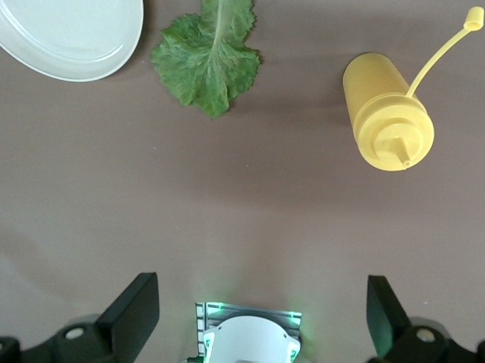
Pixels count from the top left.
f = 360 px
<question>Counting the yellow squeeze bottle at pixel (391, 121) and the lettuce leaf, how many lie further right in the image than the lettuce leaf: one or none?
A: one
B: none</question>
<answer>A</answer>
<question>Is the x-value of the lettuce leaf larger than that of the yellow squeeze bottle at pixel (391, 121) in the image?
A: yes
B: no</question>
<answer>B</answer>
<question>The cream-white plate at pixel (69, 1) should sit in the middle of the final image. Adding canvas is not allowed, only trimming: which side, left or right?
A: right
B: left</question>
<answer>A</answer>
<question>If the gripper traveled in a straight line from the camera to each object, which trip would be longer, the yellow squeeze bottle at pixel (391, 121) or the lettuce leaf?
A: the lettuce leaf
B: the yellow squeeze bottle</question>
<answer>A</answer>
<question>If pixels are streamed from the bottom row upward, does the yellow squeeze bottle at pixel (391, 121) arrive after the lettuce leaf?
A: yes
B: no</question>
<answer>B</answer>
